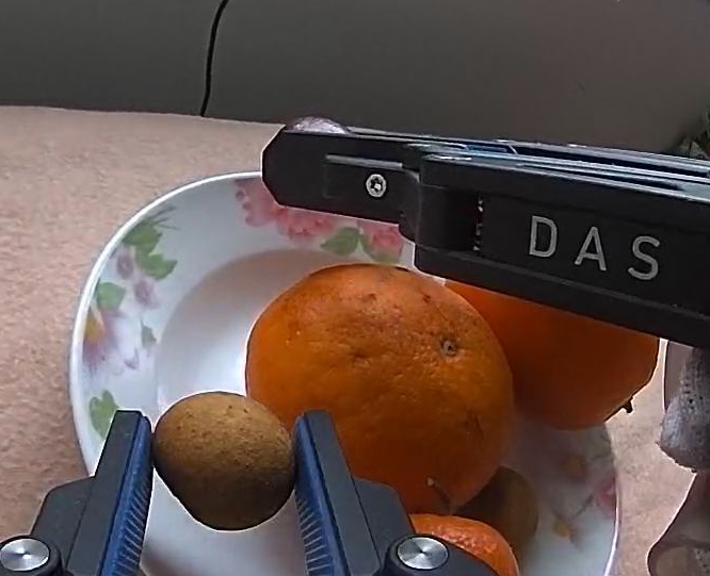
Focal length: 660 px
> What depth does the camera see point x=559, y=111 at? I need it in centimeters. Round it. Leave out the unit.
64
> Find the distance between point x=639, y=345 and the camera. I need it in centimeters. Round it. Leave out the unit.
19
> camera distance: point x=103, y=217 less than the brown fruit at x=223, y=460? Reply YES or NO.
NO.
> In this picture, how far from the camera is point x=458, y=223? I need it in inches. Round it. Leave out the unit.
4
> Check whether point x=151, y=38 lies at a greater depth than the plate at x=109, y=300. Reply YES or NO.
YES.
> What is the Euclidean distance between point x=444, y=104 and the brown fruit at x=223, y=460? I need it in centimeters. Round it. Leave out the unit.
49
